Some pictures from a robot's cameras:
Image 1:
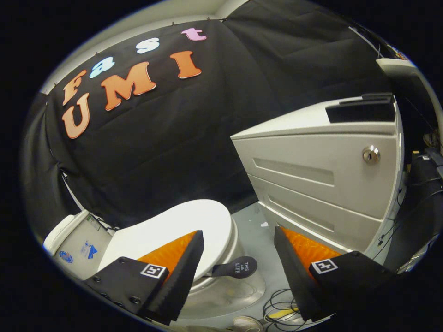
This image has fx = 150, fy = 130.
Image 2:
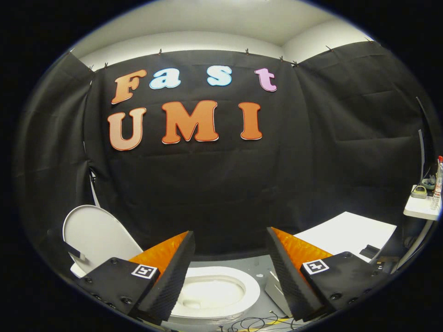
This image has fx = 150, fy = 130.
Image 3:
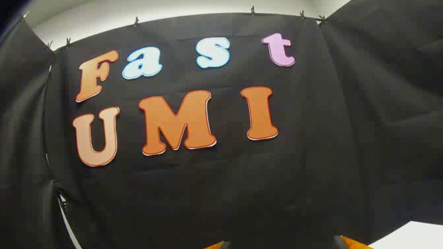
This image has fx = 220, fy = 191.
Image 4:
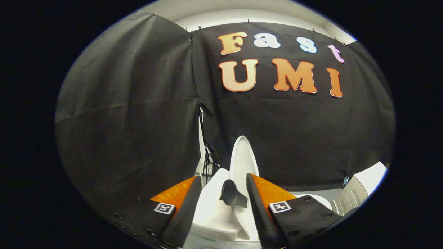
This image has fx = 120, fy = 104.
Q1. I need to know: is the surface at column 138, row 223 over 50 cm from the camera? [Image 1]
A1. yes

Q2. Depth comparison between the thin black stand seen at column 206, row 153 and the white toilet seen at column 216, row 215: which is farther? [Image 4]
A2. the thin black stand

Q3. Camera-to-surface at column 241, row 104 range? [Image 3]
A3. about 125.0 cm

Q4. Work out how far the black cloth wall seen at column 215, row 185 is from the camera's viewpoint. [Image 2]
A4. about 113.2 cm

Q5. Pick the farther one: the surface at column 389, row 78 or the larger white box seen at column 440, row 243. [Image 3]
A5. the surface at column 389, row 78

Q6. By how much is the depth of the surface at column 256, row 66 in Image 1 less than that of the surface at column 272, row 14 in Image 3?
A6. 55.3 cm

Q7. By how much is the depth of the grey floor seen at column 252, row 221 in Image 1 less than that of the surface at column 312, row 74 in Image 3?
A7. 37.6 cm

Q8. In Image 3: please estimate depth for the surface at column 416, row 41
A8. about 76.5 cm

